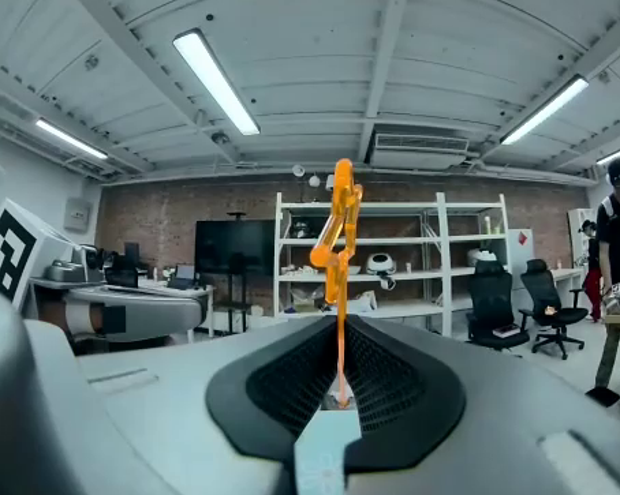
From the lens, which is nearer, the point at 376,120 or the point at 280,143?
the point at 376,120

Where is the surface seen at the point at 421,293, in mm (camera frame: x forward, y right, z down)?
(2655, 1549, 701)

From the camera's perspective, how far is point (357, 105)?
1863 mm

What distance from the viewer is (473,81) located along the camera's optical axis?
1171 mm

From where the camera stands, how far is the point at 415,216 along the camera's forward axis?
271.5cm

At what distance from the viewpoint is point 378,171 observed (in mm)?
2760

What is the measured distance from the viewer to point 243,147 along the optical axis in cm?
292.2

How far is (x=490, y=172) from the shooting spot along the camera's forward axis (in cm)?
230.9

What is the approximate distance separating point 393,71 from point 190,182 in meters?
3.464

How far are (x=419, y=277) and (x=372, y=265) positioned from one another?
573 mm

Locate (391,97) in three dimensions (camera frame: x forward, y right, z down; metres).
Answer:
(1.661, 0.800, -1.541)

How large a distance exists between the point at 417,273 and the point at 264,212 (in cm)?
228.5

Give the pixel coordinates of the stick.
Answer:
(342, 231)

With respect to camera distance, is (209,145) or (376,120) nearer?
(376,120)

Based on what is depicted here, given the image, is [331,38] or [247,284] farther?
[247,284]

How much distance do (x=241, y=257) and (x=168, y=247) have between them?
165.7 centimetres

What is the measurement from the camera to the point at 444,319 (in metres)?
2.052

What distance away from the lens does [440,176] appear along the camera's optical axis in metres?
2.695
